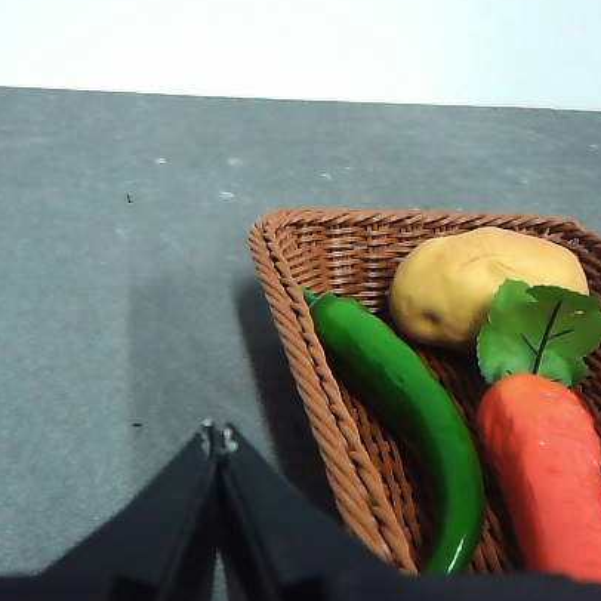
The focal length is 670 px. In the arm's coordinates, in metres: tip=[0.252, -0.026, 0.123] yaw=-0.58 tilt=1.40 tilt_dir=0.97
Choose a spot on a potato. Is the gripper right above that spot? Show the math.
Potato: at (481, 281)
Spot straight below the gripper: below the image
Error right in the image: about 0.127 m
Error up in the image: about 0.175 m
Image right, in the arm's axes = (cos(yaw), sin(yaw)) = (cos(-0.58), sin(-0.58)) = (0.836, -0.548)
Image up, in the arm's axes = (-sin(yaw), cos(yaw)) = (0.548, 0.836)
Move = error right * image right + error up * image up = 0.127 * (0.836, -0.548) + 0.175 * (0.548, 0.836) = (0.202, 0.077) m
New position = tip + move = (0.252, -0.026) + (0.202, 0.077) = (0.454, 0.051) m
Distance to move = sqrt(0.202^2 + 0.077^2) = 0.216 m
Lined up (within 0.02 m)? 0.216 >= 0.02, so no
